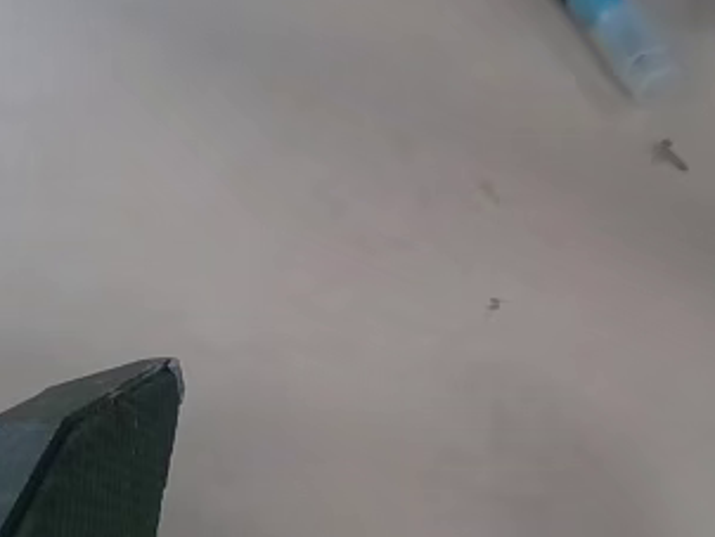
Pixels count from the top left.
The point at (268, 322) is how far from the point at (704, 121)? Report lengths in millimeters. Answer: 98 millimeters.
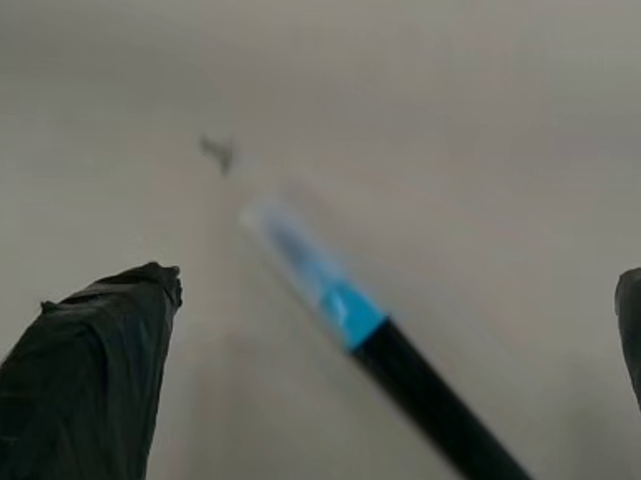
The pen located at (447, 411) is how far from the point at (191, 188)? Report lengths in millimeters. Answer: 69 millimeters.
